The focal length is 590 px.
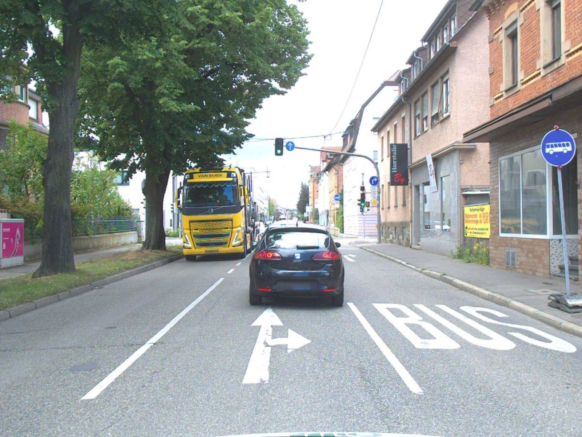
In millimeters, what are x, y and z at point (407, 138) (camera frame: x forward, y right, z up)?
(30050, 5972, 3906)

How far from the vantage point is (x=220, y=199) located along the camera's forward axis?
2598 cm

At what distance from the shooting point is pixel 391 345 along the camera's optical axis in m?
7.31

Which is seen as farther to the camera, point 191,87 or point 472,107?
point 191,87

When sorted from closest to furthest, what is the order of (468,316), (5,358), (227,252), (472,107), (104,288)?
(5,358) → (468,316) → (104,288) → (472,107) → (227,252)

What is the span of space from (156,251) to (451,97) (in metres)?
13.5

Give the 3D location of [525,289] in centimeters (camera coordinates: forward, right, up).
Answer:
(1222, 492, -143)

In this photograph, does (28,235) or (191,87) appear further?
(191,87)

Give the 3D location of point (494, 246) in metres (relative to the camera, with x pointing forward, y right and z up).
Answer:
(17.57, 6.13, -0.80)

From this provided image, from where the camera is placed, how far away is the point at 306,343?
291 inches

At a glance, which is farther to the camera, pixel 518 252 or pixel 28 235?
pixel 28 235

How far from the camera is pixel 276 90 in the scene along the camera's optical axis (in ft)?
87.9

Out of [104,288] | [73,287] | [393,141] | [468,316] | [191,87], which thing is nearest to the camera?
[468,316]

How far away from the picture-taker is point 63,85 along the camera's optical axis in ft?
50.3

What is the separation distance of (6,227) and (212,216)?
7578 mm

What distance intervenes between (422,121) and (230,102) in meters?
10.1

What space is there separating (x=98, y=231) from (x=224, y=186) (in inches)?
415

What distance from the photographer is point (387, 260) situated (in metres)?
23.6

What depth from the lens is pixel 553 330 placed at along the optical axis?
871 centimetres

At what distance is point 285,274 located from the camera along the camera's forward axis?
388 inches

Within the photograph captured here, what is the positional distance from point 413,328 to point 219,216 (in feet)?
52.8

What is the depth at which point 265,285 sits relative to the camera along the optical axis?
998 cm

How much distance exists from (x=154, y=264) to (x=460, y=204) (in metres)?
11.2
